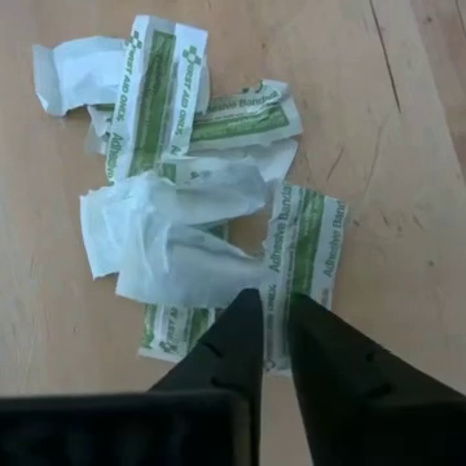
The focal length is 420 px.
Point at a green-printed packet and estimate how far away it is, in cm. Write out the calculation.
Pixel: (150, 131)
Edges: (118, 96), (195, 109)
Apparent span = √((195 - 118)² + (109 - 96)²) = 78 px
Physical span ≈ 2.1 cm
Distance from the camera = focal length × physical span / apparent span = 420 × 2.1 / 78 = 11.3 cm
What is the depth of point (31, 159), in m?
0.126
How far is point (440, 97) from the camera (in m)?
0.119
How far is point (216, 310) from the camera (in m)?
0.116
